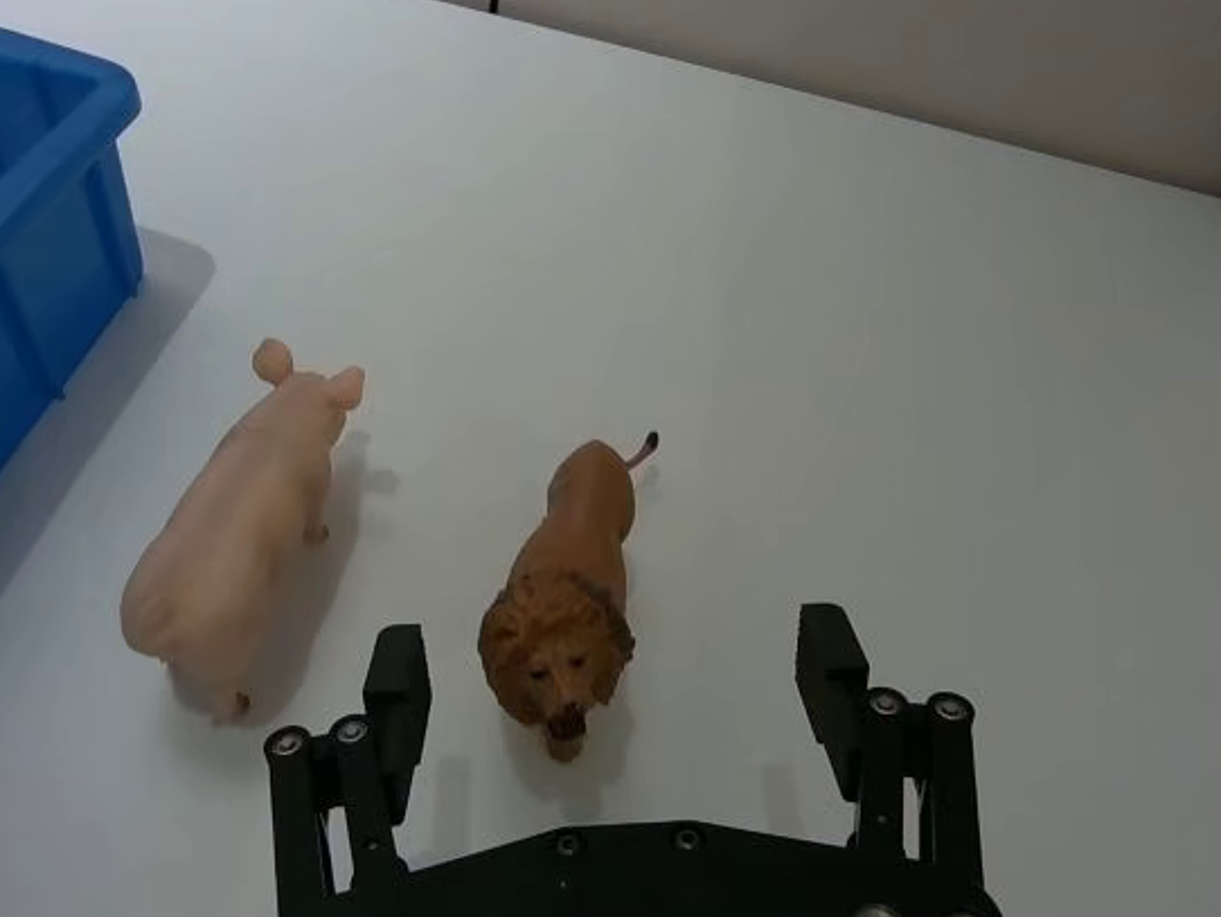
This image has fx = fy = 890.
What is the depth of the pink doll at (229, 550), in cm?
21.7
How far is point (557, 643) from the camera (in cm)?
17.3
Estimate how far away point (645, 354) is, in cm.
32.2
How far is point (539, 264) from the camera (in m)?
0.34
